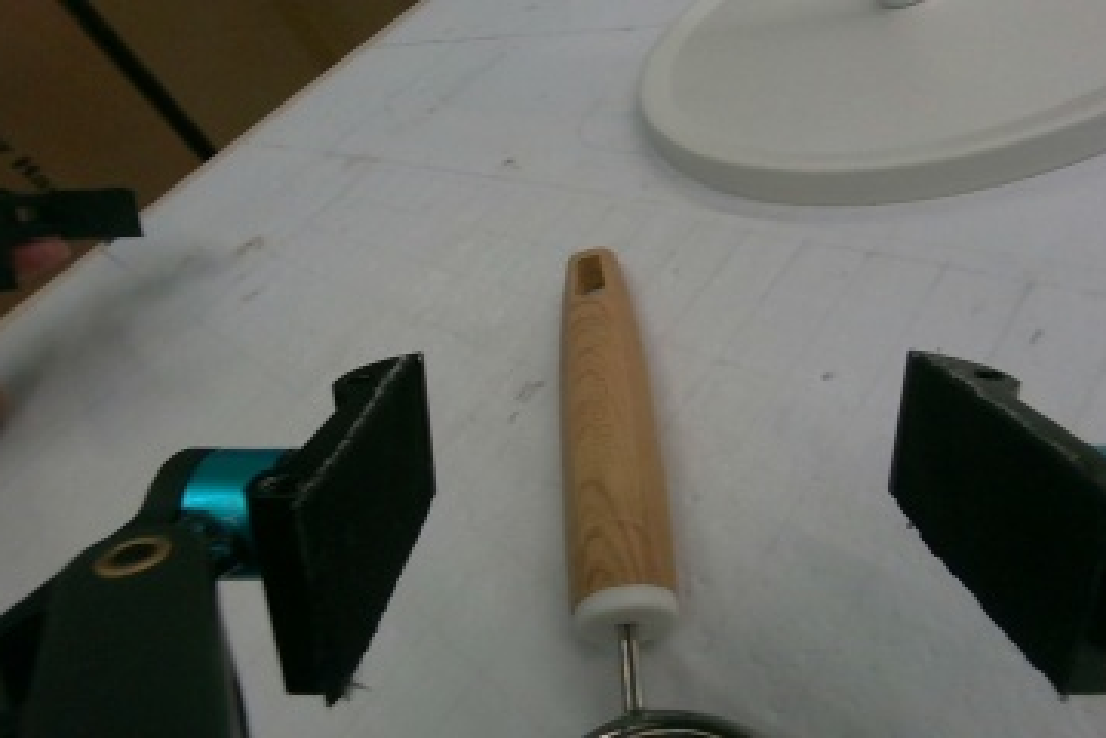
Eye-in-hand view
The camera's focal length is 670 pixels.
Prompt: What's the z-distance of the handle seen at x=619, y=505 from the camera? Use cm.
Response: 13.6 cm

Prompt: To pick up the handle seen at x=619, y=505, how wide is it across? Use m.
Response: 0.021 m

